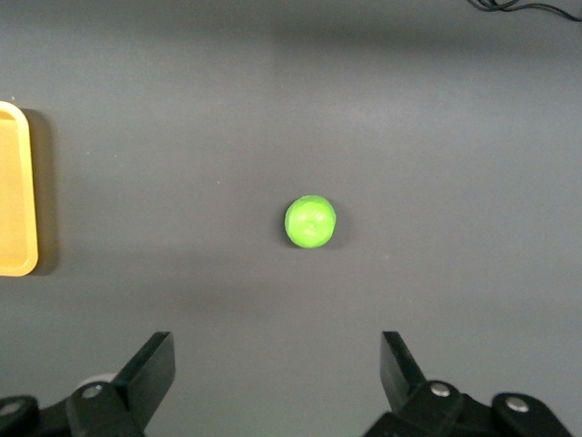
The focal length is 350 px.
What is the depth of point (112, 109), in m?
0.532
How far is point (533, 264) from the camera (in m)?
0.566
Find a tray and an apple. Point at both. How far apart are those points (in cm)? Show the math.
Tray: pixel (16, 200), depth ≈ 55.6 cm
Apple: pixel (310, 222), depth ≈ 48.9 cm
Offset across the image ≈ 46.6 cm
Depth offset = 55.6 - 48.9 = 6.7 cm
Total distance = √(offset across the image² + depth offset²) = √(46.6² + 6.7²) = 47.1 cm
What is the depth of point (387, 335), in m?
0.145
